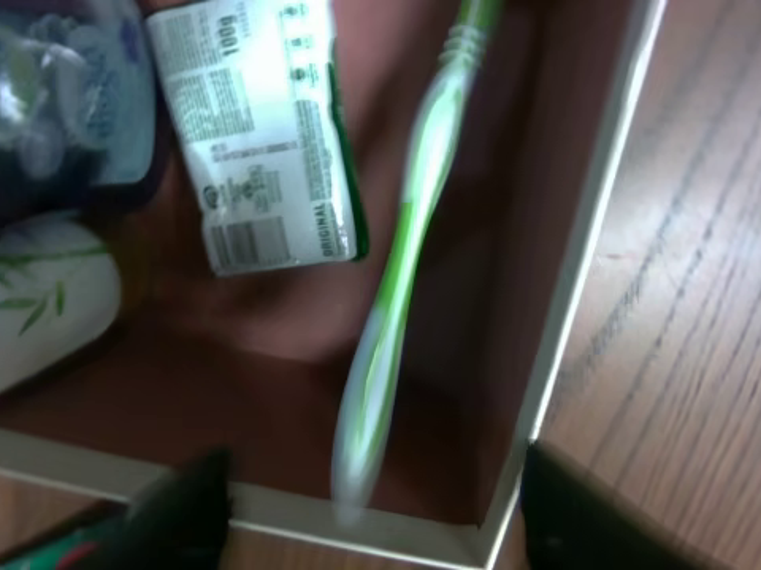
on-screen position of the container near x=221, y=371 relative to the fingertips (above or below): Above.
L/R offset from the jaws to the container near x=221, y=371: Left 5.5 cm.
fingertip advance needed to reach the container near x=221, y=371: 9.4 cm.
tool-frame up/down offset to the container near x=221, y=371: Down 4.5 cm.
